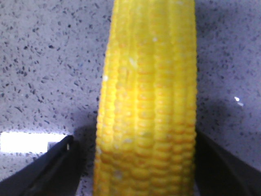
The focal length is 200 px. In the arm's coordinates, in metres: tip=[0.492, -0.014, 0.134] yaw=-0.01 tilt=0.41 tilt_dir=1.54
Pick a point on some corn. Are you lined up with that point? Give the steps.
Corn: at (147, 102)
Going straight down, the gripper lands at: (134, 148)
Offset right in the picture ≈ 0.005 m
Offset up in the picture ≈ 0.026 m
Picture right, in the arm's axes = (cos(yaw), sin(yaw)) = (cos(-0.01), sin(-0.01)) = (1.000, -0.010)
Picture up, in the arm's axes = (-sin(yaw), cos(yaw)) = (0.010, 1.000)
Move = offset right × picture right + offset up × picture up = 0.005 × (1.000, -0.010) + 0.026 × (0.010, 1.000) = (0.005, 0.026) m
New position = tip + move = (0.492, -0.014) + (0.005, 0.026) = (0.497, 0.012) m
Distance to move = √(0.005² + 0.026²) = 0.026 m
Lined up (within 0.02 m)? 0.026 ≥ 0.02, so no
